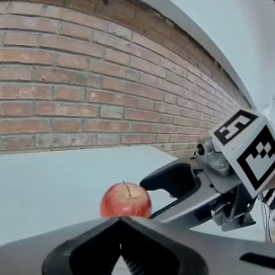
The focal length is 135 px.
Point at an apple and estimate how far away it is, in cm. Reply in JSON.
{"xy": [126, 199], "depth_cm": 18.4}
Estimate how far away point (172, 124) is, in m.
0.810
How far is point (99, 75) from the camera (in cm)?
48.6
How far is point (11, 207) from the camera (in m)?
0.209
